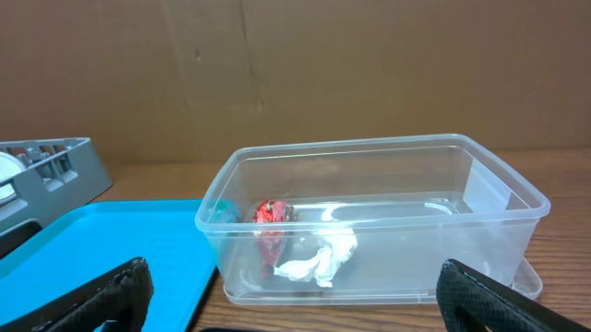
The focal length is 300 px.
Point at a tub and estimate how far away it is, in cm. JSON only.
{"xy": [370, 184], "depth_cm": 44.2}
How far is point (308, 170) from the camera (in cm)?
43.5
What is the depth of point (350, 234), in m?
0.256
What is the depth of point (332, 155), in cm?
42.1
